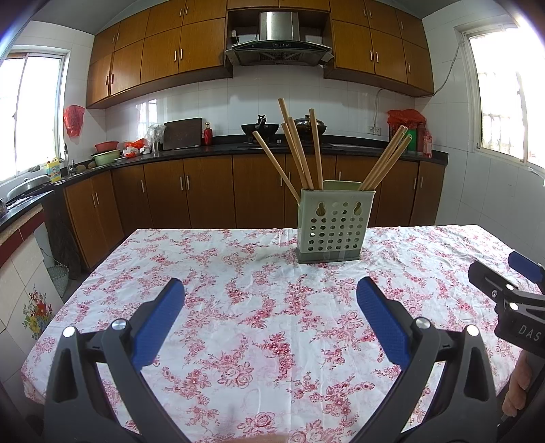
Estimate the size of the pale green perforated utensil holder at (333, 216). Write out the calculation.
True size ≈ 15.1 cm
Opposite edges: (333, 261), (337, 180)
Size in the image = √((337 − 333)² + (261 − 180)²) = 81 px
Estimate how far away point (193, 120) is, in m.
1.71
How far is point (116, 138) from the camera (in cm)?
177.2
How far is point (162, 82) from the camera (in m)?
1.40
